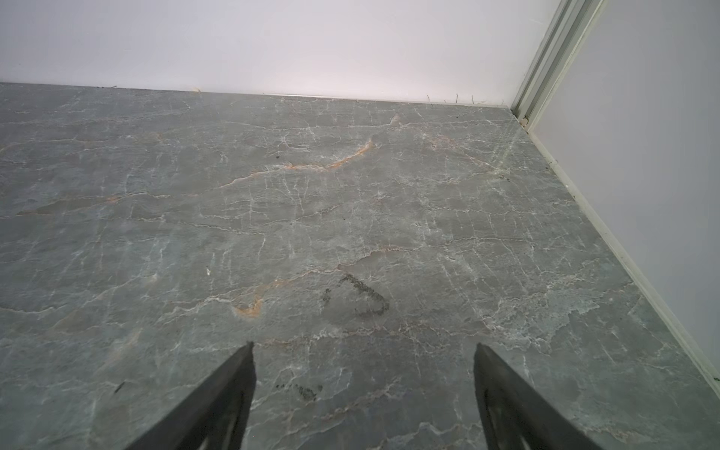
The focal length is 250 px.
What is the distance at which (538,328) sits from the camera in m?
0.181

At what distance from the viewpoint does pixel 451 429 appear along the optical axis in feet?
0.467

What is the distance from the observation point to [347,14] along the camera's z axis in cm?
34.2

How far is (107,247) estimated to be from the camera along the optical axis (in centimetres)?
20.3

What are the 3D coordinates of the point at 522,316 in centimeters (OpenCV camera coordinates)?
(11.6, 6.9, 18.5)

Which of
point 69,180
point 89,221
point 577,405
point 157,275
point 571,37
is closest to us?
point 577,405

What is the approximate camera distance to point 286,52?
0.371 meters

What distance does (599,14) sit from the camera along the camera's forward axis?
305 mm

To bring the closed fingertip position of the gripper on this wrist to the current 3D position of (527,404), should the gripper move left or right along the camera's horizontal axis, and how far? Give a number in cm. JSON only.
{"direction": "right", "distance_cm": 4.4}

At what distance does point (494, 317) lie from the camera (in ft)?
0.605

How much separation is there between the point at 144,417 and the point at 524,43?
1.786 feet

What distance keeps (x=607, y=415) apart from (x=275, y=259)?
237 mm

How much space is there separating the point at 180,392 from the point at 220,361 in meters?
0.023

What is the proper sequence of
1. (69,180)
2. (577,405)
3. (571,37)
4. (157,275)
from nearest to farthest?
(577,405)
(157,275)
(69,180)
(571,37)

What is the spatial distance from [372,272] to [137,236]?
0.650 feet

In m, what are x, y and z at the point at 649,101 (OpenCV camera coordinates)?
(0.282, -0.106, 0.248)

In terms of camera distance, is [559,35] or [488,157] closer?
[488,157]

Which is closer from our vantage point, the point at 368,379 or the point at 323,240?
the point at 368,379

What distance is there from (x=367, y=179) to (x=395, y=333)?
0.149 m

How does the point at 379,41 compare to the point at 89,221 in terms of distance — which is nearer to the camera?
the point at 89,221

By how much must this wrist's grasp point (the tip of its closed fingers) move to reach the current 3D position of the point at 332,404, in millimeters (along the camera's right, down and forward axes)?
(-18, 52, 53)

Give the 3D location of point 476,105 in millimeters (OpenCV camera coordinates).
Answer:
(191, -178, 431)

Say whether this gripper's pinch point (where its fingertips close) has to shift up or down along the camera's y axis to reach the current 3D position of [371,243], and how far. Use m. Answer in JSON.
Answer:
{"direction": "up", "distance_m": 0.029}

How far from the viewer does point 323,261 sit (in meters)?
0.205

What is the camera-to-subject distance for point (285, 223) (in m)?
0.228

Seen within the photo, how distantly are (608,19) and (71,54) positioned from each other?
71.8 cm

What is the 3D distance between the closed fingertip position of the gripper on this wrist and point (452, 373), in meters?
0.097
